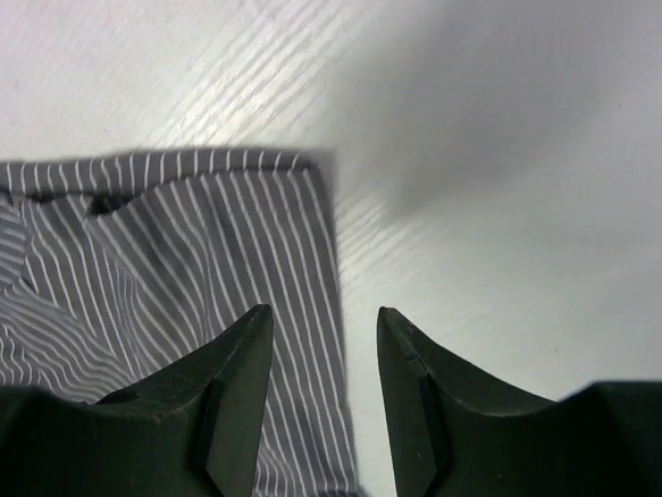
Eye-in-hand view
Would you say the spot at pixel x=489, y=363 lies more than 40 cm from where the camera is?
Answer: nope
Would you say the spot at pixel x=358, y=222 lies more than 50 cm from where the camera is?
Answer: nope
Would you say the spot at pixel x=371, y=146 lies more than 30 cm from where the camera is?
Answer: nope
